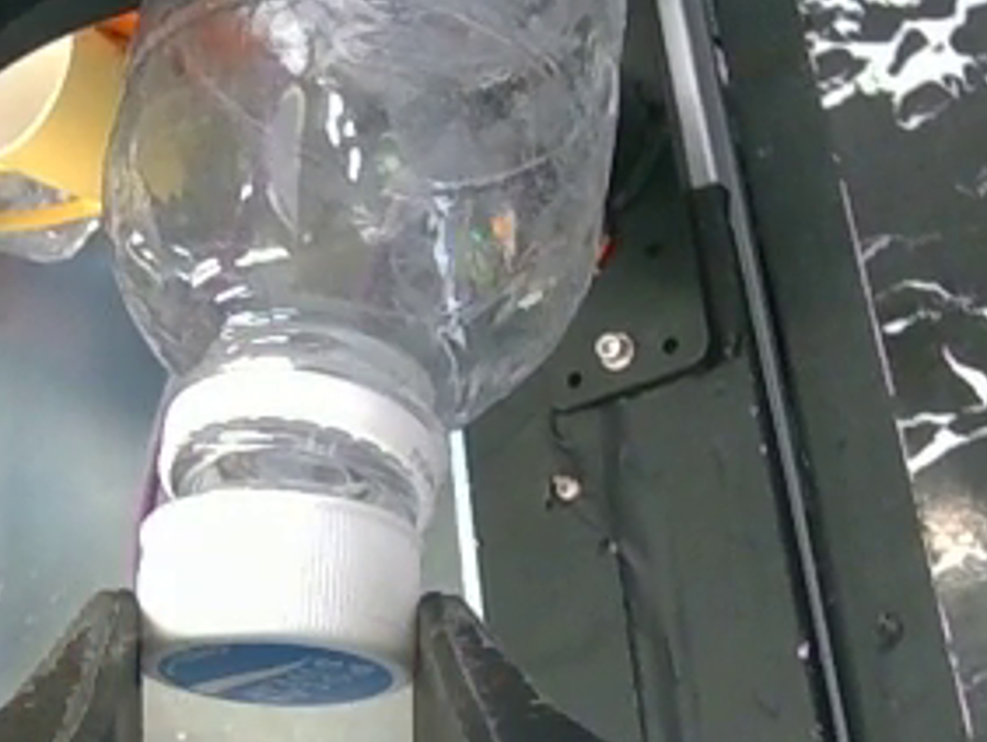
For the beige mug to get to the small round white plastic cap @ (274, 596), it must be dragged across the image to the right.
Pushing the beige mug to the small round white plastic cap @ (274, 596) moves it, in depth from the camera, closer
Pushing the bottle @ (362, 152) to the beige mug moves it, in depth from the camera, farther
